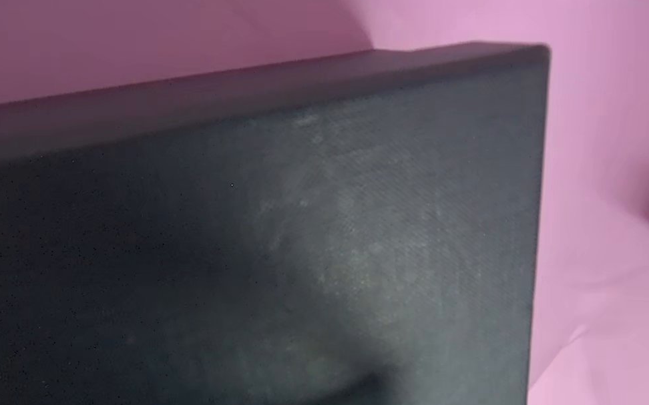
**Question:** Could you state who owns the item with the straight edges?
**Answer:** The photograph does not show who owns it.

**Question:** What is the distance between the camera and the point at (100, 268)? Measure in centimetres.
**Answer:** 6.9

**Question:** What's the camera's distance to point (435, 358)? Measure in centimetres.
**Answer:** 9.9

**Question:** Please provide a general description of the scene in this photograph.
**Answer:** A dark, flat-sided object with straight edges and a slightly rounded corner fills much of the view, and its surface bears faint, pale scuff marks. Behind it is a plain pink background. A dark shadow falls across part of the object near the bottom of the picture.

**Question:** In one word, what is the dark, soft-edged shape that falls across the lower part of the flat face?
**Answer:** Shadow

